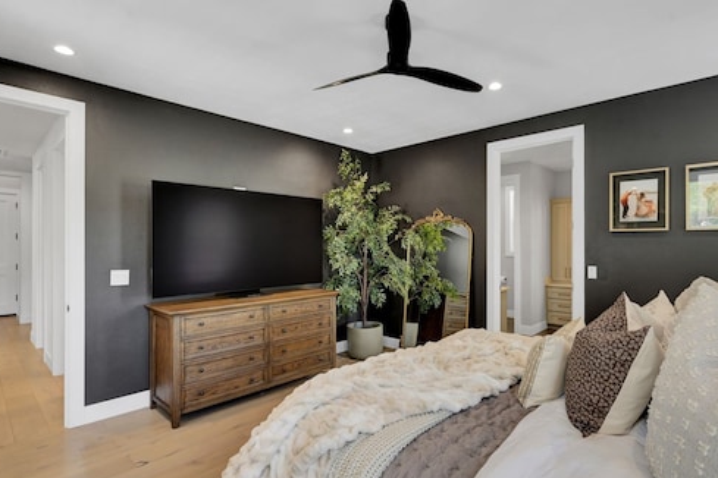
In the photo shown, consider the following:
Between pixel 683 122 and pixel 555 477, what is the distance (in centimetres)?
299

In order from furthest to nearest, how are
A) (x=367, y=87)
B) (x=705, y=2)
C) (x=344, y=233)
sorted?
(x=344, y=233)
(x=367, y=87)
(x=705, y=2)

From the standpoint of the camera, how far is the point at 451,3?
197 cm

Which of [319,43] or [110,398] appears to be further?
[110,398]

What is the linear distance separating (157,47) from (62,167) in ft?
7.76

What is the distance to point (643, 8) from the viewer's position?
6.19ft

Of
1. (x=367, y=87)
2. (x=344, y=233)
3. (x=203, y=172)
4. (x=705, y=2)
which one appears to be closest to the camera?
(x=705, y=2)

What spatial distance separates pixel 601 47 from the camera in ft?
7.52

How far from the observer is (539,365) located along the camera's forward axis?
1542 mm

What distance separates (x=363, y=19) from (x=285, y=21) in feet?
1.42

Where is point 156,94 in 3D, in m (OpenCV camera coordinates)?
(-1.62, -1.17, 3.42)

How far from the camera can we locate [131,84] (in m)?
3.23

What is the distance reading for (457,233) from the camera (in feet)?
14.1

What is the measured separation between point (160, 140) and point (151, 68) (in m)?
0.74

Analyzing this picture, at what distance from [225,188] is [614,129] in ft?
11.2

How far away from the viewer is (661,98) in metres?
2.83

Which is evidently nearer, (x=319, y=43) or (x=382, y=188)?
(x=319, y=43)

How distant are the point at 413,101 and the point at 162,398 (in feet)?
10.2

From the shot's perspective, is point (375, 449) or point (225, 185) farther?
point (225, 185)

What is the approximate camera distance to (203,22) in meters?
2.30

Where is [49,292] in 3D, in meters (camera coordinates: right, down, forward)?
(-3.27, 0.58, 4.61)

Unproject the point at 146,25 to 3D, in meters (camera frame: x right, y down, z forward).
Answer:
(-1.17, -1.19, 2.36)

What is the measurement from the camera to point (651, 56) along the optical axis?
2362 millimetres
